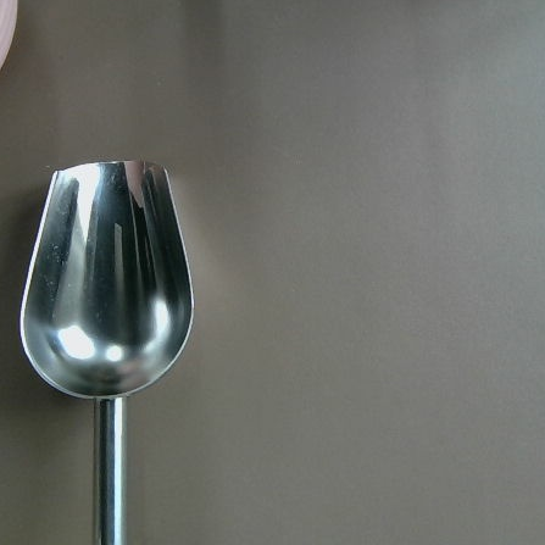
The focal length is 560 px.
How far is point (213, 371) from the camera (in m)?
0.36
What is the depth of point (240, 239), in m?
0.36
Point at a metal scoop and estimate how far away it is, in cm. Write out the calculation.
Position in the image: (107, 304)
Endpoints: (21, 330), (171, 364)
Apparent span = √((171 - 21)² + (364 - 330)²) = 154 px
Real span ≈ 8.6 cm
Depth = focal length × real span / apparent span = 560 × 8.6 / 154 = 31.3 cm
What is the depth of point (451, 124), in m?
0.37
